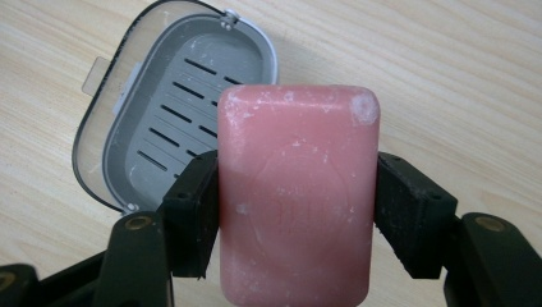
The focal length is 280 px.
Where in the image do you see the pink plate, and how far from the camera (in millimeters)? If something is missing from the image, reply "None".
None
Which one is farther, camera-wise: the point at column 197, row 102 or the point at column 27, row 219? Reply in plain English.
Ranking the point at column 197, row 102 and the point at column 27, row 219 by depth, the farther comes out as the point at column 27, row 219.
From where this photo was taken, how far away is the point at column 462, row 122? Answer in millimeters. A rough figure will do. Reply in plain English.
The z-distance from the camera to the point at column 462, row 122 is 198 mm.
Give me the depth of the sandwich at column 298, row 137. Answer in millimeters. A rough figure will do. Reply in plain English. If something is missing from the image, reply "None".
None
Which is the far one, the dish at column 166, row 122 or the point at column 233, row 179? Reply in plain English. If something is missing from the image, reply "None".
Between the dish at column 166, row 122 and the point at column 233, row 179, the greater distance from the camera belongs to the dish at column 166, row 122.
